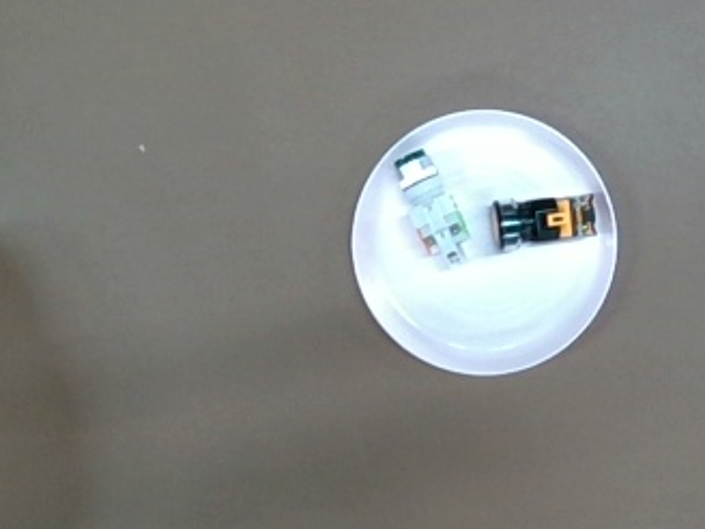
Prompt: Width of the plate please. In cm, please. Tell me briefly.
Response: Looks like 18.5 cm.

